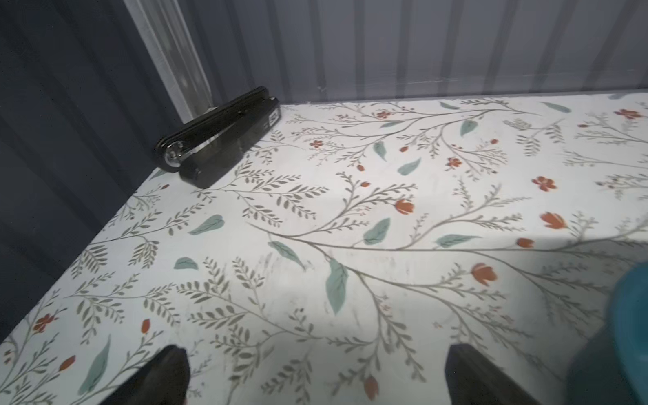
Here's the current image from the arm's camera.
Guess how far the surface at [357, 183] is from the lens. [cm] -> Its depth is about 26.3 centimeters.
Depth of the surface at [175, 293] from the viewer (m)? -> It's 0.202 meters away.
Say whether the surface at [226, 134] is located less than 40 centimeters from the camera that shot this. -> Yes.
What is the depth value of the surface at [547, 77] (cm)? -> Approximately 36.0 centimeters.
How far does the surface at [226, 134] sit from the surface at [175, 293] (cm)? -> They're about 16.5 centimeters apart.
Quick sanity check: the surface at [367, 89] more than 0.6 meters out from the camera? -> No.
